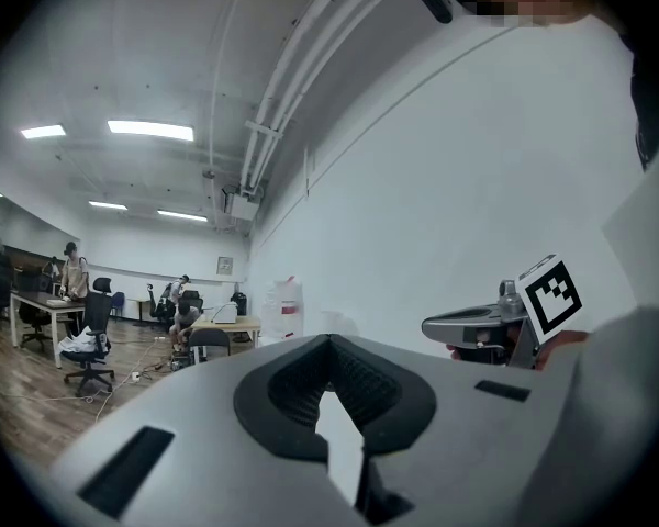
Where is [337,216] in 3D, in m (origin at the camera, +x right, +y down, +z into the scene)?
(0.051, -0.292, 1.005)

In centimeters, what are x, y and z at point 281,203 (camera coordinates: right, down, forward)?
(-67.2, -83.9, 218.6)

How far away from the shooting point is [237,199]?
2673 millimetres

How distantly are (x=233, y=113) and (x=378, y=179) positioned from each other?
2483 millimetres

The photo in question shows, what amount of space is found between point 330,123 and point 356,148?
29.13 inches

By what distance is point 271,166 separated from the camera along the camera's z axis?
2.660 m

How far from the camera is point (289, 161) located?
215.8 cm

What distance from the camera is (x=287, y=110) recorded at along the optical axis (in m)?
1.174

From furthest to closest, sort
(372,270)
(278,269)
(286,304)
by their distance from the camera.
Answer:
(278,269) → (286,304) → (372,270)

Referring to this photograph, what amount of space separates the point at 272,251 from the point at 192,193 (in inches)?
119.44

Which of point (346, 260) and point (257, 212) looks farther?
point (257, 212)

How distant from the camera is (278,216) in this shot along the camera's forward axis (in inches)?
88.74

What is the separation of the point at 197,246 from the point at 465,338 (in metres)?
5.869

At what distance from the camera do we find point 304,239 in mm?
1394

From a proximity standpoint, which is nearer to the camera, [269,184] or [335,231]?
[335,231]

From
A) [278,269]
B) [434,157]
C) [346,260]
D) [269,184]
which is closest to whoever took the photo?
[434,157]

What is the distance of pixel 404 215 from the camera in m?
0.612

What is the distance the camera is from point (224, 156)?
7.326 ft

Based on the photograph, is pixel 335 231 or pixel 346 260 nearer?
pixel 346 260

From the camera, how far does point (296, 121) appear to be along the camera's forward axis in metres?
1.899

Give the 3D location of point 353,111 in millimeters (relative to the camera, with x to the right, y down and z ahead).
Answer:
(186, -1180, 992)

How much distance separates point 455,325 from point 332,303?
83.4 centimetres

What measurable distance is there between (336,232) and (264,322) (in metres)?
0.914
